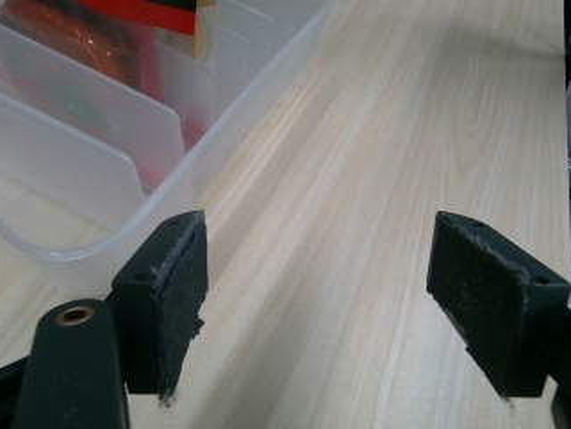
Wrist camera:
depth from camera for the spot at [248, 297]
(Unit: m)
About 0.168 metres

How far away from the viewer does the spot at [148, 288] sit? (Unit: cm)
About 6.6 centimetres

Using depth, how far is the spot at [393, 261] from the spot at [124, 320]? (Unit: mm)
About 148 millimetres

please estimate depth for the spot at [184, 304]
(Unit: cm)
About 8.0 centimetres

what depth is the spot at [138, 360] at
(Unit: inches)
About 2.7 inches

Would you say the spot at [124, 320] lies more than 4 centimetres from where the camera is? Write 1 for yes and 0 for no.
1

